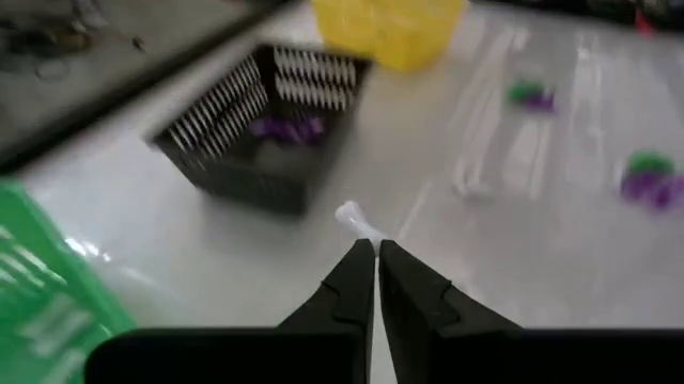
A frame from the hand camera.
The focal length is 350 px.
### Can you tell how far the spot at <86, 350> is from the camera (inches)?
7 inches

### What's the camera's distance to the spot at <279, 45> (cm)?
30 centimetres

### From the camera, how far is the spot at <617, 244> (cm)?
23 centimetres

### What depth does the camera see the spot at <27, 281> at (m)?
0.19 metres

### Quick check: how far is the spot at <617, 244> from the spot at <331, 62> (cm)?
25 centimetres

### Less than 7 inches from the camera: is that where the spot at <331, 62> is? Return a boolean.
False

